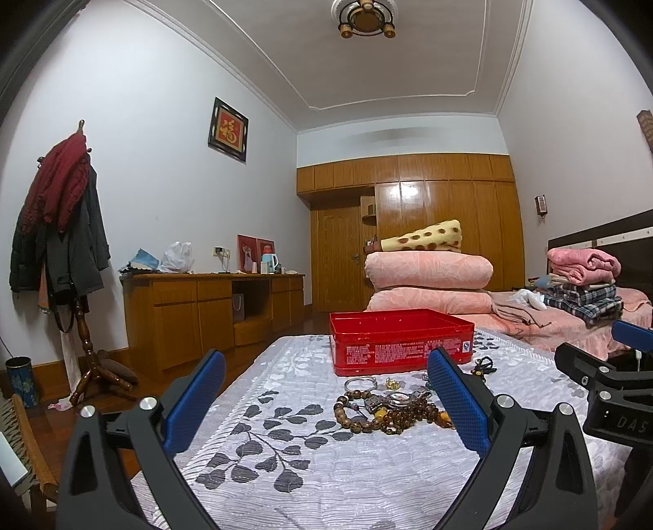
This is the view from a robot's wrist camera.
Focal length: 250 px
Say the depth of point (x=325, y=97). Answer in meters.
roughly 3.10 metres
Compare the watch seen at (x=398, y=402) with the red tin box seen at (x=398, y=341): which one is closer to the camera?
the watch
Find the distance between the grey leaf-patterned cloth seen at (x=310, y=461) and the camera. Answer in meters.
roughly 0.17 metres
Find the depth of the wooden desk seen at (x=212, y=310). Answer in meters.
roughly 1.72 metres
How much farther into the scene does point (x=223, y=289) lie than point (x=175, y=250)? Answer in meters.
roughly 0.32 metres
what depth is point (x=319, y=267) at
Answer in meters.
roughly 4.41 metres
